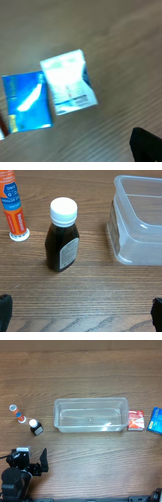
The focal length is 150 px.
Looking at this photo, what's the depth of the blue box at 27,101?
1) 79 centimetres
2) 47 centimetres
3) 28 centimetres
4) 17 centimetres
Answer:
3
Give the 3D distance separating point 5,48 and the white box at 68,81.
1) 10 centimetres
2) 16 centimetres
Answer:
2
How far away from the viewer does the white box at 68,81 sit?
1) 53 centimetres
2) 29 centimetres
Answer:
2
At what distance from the camera does point 44,32 appear?
1) 32 centimetres
2) 20 centimetres
Answer:
1
For this image, determine the depth of point 57,33.
1) 33 centimetres
2) 20 centimetres
3) 12 centimetres
Answer:
1
Calculate the distance from point 57,33 to the blue box at 27,101.
1) 16 centimetres
2) 8 centimetres
Answer:
1
distance from point 108,82 to point 44,32?
1) 35 centimetres
2) 71 centimetres
3) 18 centimetres
4) 9 centimetres
Answer:
3
Find the real distance, not the image one, between point 101,69 and point 73,14.
1) 14 centimetres
2) 26 centimetres
Answer:
1
